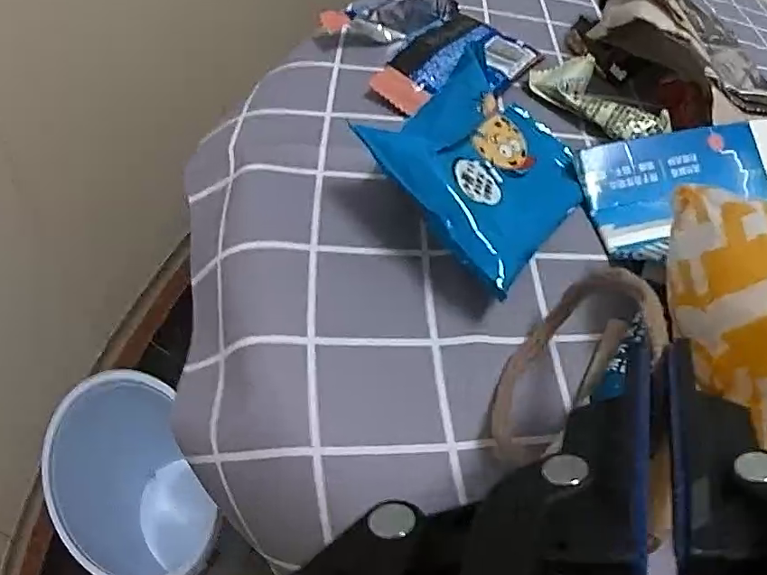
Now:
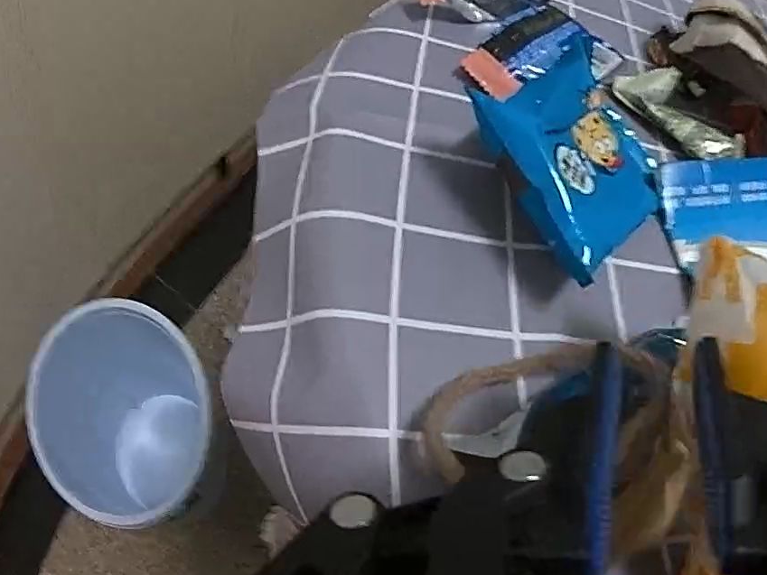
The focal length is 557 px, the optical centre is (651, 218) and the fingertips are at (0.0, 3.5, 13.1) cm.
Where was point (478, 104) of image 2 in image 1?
[362, 133]
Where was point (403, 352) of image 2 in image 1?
[322, 370]
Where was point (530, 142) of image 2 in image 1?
[422, 164]
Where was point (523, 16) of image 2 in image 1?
[429, 29]
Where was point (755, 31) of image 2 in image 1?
[664, 2]
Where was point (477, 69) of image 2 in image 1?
[386, 87]
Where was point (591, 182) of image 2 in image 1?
[497, 190]
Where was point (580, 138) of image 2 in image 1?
[483, 147]
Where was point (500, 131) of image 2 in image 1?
[385, 161]
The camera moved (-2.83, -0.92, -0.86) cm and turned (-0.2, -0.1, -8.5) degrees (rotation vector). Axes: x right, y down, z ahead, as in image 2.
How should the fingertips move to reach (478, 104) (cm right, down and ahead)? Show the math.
Match in image 1: (362, 133)
Lens distortion: too large to triangulate
Depth by eye ≈ 16.2 cm
Right of the camera ≈ -5.3 cm
Down from the camera ≈ -3.5 cm
From the fingertips = (right, down, depth) − fingertips = (-5.3, -3.5, 16.2) − (0.0, 3.5, 13.1) = (-5.3, -7.0, 3.1) cm
Is that point where the fingertips would close? no
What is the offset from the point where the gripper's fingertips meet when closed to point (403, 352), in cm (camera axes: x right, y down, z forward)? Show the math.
Match in image 1: (322, 370)
Lens distortion: too large to triangulate
Depth by eye ≈ 14.2 cm
Right of the camera ≈ -6.9 cm
Down from the camera ≈ 3.8 cm
From the fingertips = (right, down, depth) − fingertips = (-6.9, 3.8, 14.2) − (0.0, 3.5, 13.1) = (-6.9, 0.3, 1.1) cm
Is that point where the fingertips would close? no
